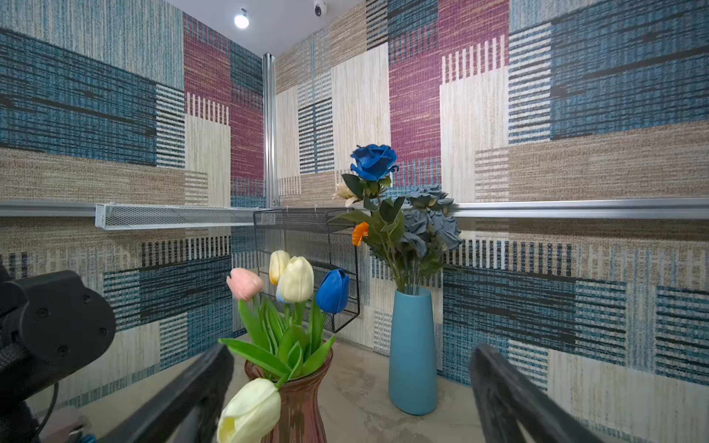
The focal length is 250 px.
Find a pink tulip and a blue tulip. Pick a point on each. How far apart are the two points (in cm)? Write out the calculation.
Pink tulip: pixel (245, 283), depth: about 30.1 cm
Blue tulip: pixel (333, 291), depth: about 25.1 cm
Gap in the image plane: about 11.1 cm
Depth gap = 30.1 - 25.1 = 5.0 cm
Distance = sqrt(gap in the image plane^2 + depth gap^2) = sqrt(11.1^2 + 5.0^2) = 12.2 cm
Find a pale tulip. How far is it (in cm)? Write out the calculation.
Position in the image: (294, 289)
Opposite edges: (291, 302), (304, 258)
Size in the image = sqrt((304 - 291)^2 + (302 - 258)^2) = 46 px
Real size: about 4.4 cm
Depth = focal length * real size / size in the image = 250 * 4.4 / 46 = 23.9 cm
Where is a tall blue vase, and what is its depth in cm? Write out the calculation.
Position in the image: (412, 351)
Opposite edges: (390, 351), (435, 351)
Size in the image = 435 - 390 = 45 px
Real size: about 8.9 cm
Depth = focal length * real size / size in the image = 250 * 8.9 / 45 = 49.4 cm
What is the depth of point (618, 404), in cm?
45.5
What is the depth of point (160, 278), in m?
0.695
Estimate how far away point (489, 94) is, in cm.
54.8
